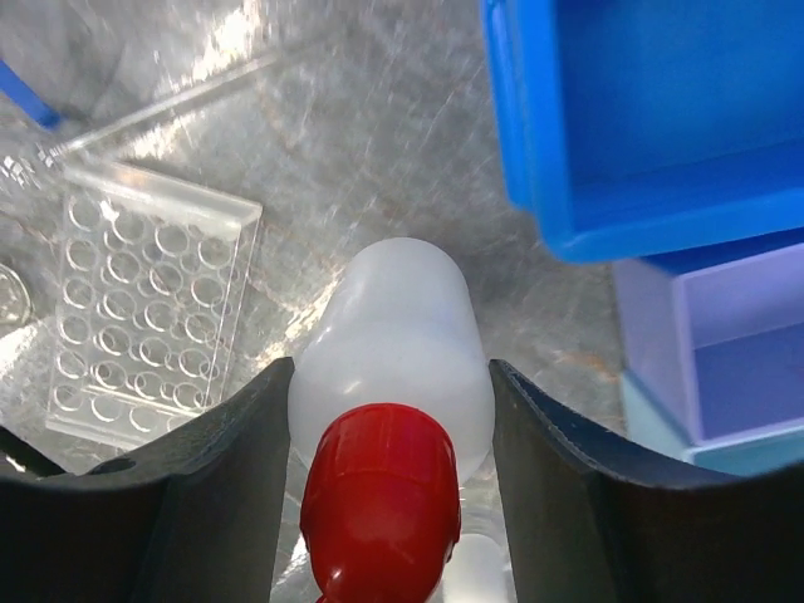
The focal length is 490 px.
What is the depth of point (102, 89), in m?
0.222
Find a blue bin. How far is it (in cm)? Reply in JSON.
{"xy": [651, 113], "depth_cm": 21.8}
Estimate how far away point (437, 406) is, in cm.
11.8
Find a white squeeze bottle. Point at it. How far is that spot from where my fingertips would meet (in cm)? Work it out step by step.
Where the fingertips would meet: pixel (393, 371), depth: about 14.9 cm
White squeeze bottle: pixel (392, 396), depth: about 11.6 cm
Forward = object depth - fingertip depth = 11.6 - 14.9 = -3.3 cm
Right of the fingertips: about 0.0 cm
Down from the fingertips: about 0.1 cm
Straight-line distance = sqrt(forward^2 + right^2 + down^2) = sqrt((-3.3)^2 + 0.0^2 + 0.1^2) = 3.3 cm
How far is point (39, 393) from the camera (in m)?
0.278
